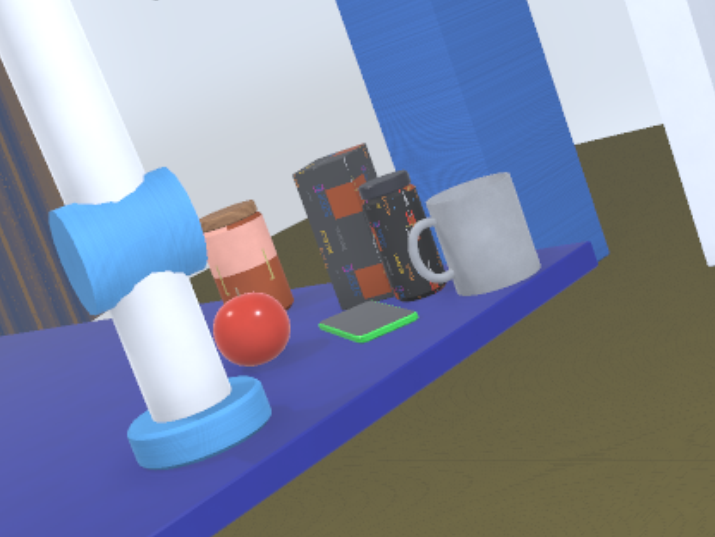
nearer the camera, pixel (494,214) or the jar @ (244,253): Pixel (494,214).
sensor-to-mug @ (478,236) distance: 127 centimetres.
distance between the jar @ (244,253) and pixel (78,140): 49 centimetres.
